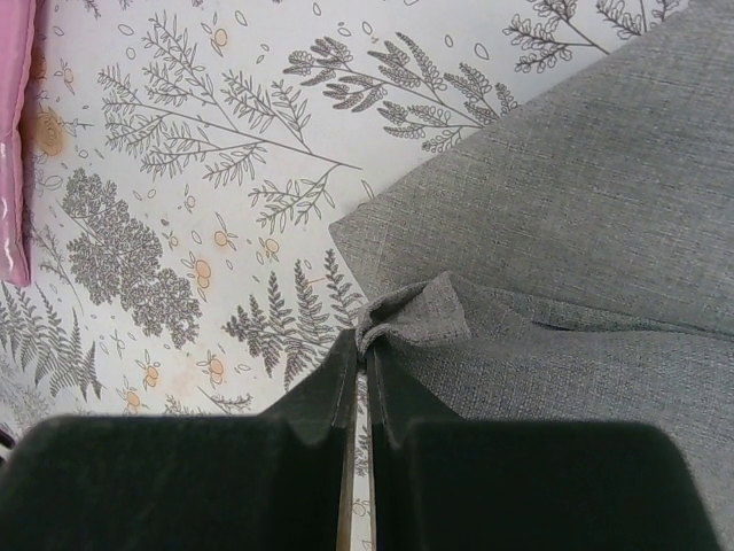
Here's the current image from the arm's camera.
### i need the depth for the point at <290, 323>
0.234 m.

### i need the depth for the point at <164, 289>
0.271 m.

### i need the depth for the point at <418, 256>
0.189 m.

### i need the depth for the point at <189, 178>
0.239 m.

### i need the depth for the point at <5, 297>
0.358 m.

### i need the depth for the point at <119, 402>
0.325 m.

